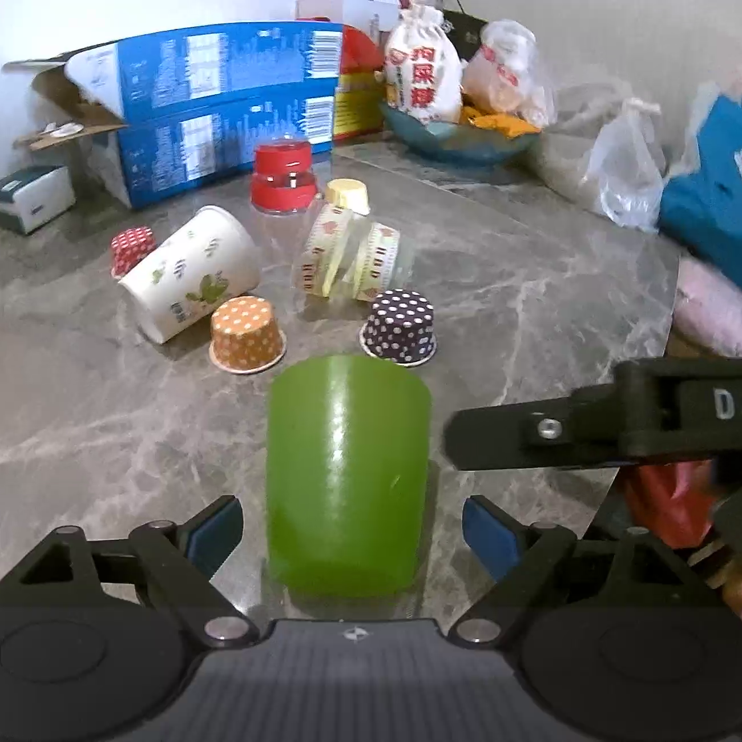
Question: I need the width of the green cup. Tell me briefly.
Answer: The green cup: about 5.9 centimeters.

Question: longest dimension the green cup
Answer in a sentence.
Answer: I'd guess 8.6 centimeters.

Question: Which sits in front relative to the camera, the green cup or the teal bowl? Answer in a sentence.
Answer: The green cup is the nearer one.

